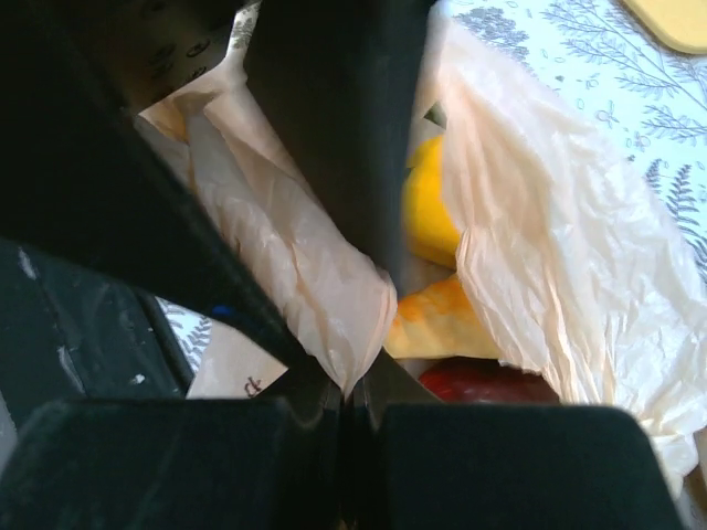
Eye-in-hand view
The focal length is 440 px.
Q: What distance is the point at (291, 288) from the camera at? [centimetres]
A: 9.5 cm.
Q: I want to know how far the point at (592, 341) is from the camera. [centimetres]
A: 15.1 cm.
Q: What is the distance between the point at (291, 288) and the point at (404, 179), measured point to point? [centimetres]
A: 3.4 cm.
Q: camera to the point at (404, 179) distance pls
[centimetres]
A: 9.2 cm.
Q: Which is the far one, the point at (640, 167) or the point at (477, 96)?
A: The point at (640, 167).
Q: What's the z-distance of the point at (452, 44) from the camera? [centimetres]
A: 14.5 cm.
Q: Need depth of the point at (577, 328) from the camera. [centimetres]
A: 15.1 cm.
